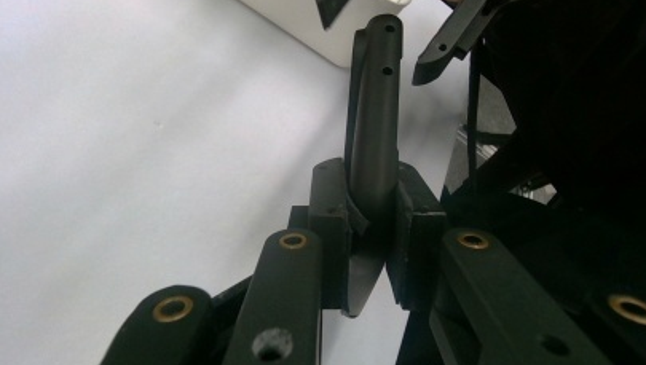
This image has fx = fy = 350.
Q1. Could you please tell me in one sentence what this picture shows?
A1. A black robotic gripper is holding a long, dark object above a white surface.

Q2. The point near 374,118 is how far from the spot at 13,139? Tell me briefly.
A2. They're about 24.4 cm apart.

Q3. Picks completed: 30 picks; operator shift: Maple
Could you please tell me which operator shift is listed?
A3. Maple

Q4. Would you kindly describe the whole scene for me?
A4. A black gripper with brass-coloured rings at its joints reaches in from the bottom and clasps a slim, dark object between its jaws. Beneath it is a plain white surface, with part of a white item with a rounded corner at the top. The right side is mostly dark, with another black pointed part near the top.

